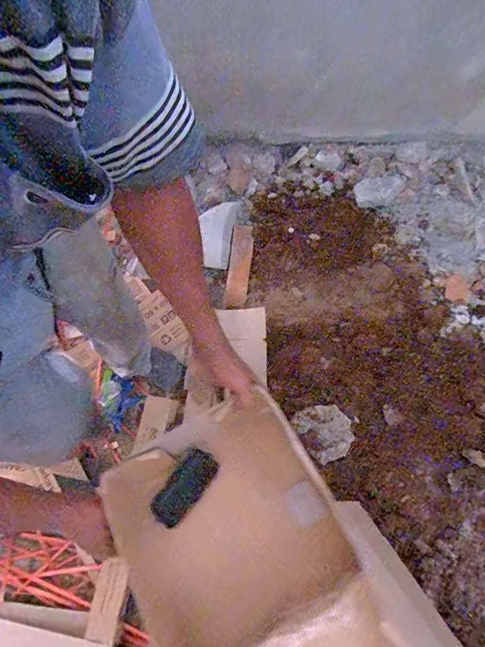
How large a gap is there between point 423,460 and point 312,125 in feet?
3.123

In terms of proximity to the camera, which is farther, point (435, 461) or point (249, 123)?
point (249, 123)

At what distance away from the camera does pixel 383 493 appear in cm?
93.4

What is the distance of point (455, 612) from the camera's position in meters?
0.860

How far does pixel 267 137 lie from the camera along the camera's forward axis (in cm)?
126.6

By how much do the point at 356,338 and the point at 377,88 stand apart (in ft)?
2.098

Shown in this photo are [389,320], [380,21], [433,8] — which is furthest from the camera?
[389,320]

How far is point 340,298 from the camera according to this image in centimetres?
119.3

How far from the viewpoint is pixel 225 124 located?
127.0 centimetres

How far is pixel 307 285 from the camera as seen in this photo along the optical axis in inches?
46.24

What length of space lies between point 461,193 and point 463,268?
0.725ft

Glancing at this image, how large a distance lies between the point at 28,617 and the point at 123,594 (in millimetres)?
244

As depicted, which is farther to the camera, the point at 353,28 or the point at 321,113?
the point at 321,113

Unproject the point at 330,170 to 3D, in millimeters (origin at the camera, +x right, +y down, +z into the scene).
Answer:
(273, -475, 1263)

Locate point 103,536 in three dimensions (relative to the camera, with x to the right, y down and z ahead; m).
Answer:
(-0.342, 0.524, 1.001)

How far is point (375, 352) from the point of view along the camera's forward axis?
3.637 feet

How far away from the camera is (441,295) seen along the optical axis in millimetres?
1213

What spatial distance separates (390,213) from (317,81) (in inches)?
16.97

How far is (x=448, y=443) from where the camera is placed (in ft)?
3.221

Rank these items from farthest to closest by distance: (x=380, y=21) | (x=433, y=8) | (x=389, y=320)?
(x=389, y=320), (x=380, y=21), (x=433, y=8)

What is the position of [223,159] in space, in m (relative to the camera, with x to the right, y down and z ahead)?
(-0.060, -0.517, 1.289)

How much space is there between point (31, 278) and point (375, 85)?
95.2 cm

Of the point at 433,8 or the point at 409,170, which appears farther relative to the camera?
the point at 409,170
